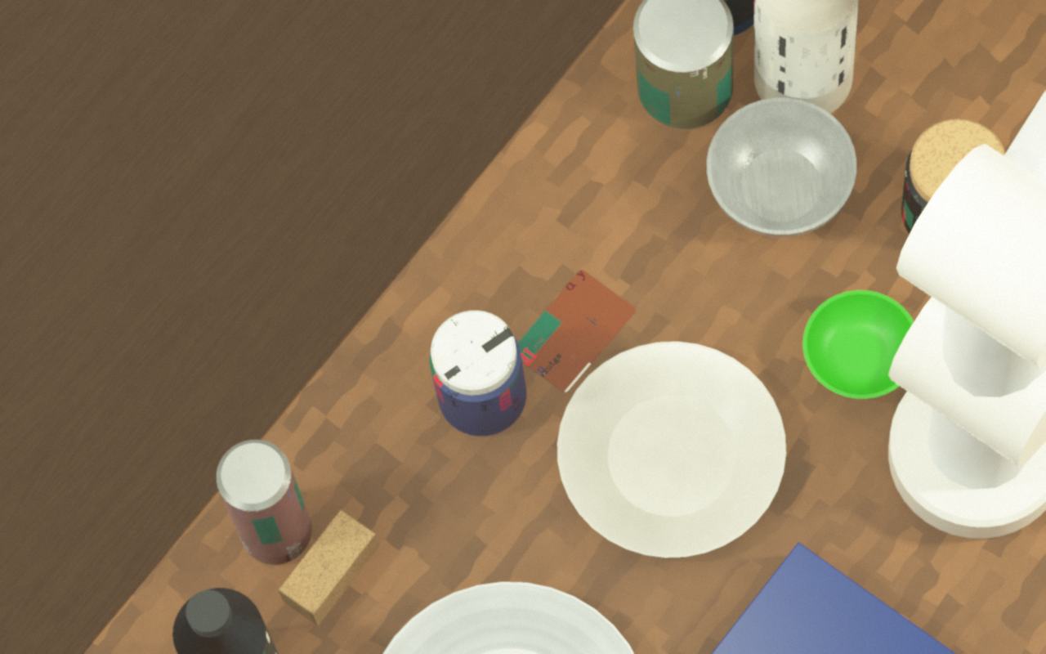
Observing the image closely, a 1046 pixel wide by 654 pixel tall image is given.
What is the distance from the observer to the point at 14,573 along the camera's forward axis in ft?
11.216

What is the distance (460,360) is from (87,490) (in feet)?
3.505

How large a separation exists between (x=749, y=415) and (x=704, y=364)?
52mm

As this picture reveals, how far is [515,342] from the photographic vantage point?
2.486 m

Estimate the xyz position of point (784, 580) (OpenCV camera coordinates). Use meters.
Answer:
(0.188, 0.182, 2.462)

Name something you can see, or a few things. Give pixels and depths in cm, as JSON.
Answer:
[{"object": "plate", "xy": [671, 449], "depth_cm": 253.1}, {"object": "bowl", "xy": [856, 342], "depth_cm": 255.3}]

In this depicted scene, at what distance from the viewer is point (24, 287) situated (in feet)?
11.587

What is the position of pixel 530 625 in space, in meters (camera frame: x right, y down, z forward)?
(0.006, 0.216, 2.481)

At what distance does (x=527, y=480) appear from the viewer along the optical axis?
8.310 feet

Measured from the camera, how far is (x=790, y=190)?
260.1 centimetres

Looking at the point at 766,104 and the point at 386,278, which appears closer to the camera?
the point at 766,104

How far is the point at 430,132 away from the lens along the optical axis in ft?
11.709

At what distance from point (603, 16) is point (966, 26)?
3.272ft

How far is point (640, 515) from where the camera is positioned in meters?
2.511

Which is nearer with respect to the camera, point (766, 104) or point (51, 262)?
point (766, 104)

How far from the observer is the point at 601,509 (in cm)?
250.6

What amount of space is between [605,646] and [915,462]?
26.2 centimetres
